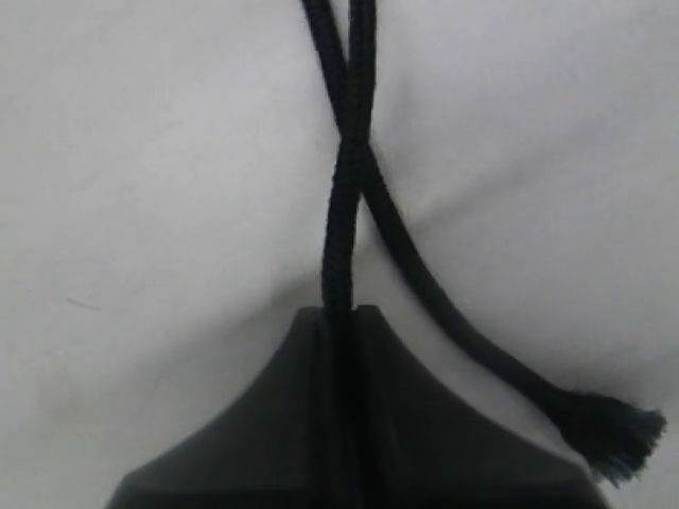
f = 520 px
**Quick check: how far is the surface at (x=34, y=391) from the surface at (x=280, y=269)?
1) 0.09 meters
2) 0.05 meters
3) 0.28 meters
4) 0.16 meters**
1) 0.09 meters

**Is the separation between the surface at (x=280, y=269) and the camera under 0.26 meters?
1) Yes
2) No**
1) Yes

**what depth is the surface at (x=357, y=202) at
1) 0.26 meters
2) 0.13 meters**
2) 0.13 meters

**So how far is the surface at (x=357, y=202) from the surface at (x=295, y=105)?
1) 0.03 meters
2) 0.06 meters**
1) 0.03 meters

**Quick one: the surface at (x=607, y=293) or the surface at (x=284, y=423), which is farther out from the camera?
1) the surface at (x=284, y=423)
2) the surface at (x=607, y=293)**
2) the surface at (x=607, y=293)

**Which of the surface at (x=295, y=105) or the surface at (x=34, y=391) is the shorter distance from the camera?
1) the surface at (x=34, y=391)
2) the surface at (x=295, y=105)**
2) the surface at (x=295, y=105)

